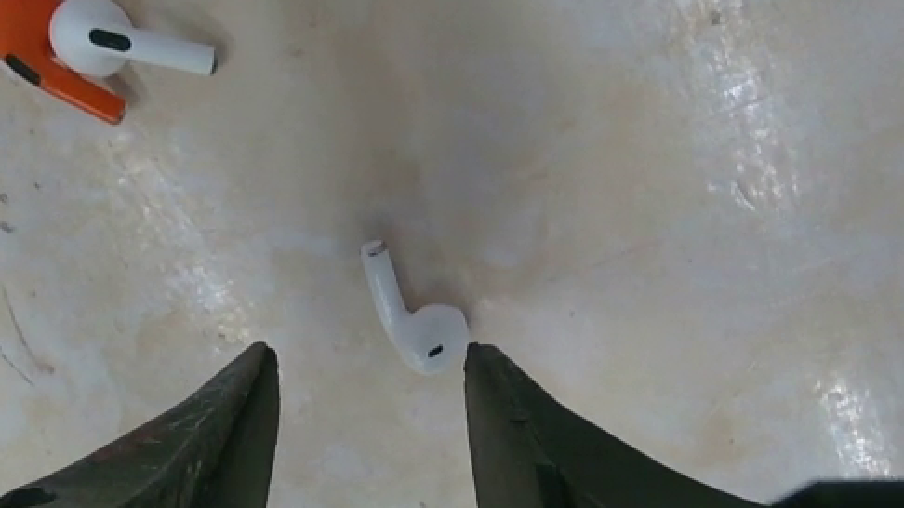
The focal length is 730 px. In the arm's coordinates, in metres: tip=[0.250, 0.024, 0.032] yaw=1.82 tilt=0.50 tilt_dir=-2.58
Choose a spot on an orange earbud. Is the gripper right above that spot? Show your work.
Orange earbud: at (19, 10)
Going straight down, the gripper lands at: (391, 311)
Offset right in the image ≈ -0.073 m
Offset up in the image ≈ 0.065 m
Image right, in the arm's axes = (cos(yaw), sin(yaw)) = (cos(1.82), sin(1.82)) = (-0.247, 0.969)
Image up, in the arm's axes = (-sin(yaw), cos(yaw)) = (-0.969, -0.247)
Move = offset right * image right + offset up * image up = -0.073 * (-0.247, 0.969) + 0.065 * (-0.969, -0.247) = (-0.045, -0.087) m
Target = tip + move = (0.250, 0.024) + (-0.045, -0.087) = (0.205, -0.063) m
Length of the move = sqrt((-0.045)^2 + (-0.087)^2) = 0.098 m
Lined up (within 0.02 m)? 0.098 >= 0.02, so no
